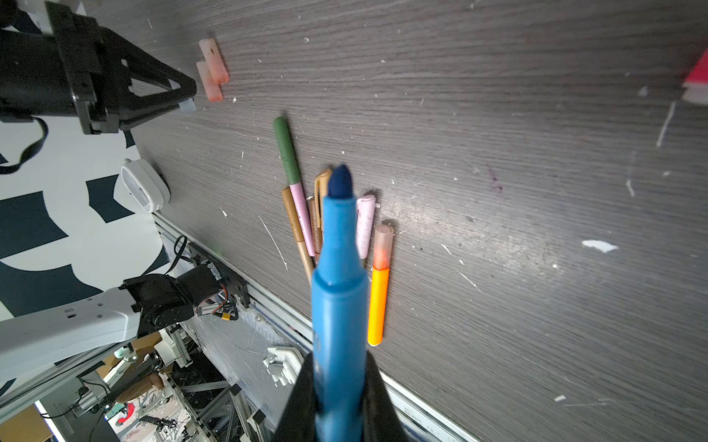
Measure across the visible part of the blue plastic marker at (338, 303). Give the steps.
Physical size ≈ 1.4 cm
Opposite edges: (312, 303), (367, 303)
Apparent size = 367 - 312 = 55 px
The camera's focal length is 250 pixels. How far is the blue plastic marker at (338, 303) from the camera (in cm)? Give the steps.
Distance from the camera = focal length * physical size / apparent size = 250 * 1.4 / 55 = 6.4 cm
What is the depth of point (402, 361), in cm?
26.1
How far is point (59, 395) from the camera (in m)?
0.69
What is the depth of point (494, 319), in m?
0.18
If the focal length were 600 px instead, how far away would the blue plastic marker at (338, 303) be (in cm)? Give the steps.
Distance from the camera = focal length * physical size / apparent size = 600 * 1.4 / 55 = 15.3 cm
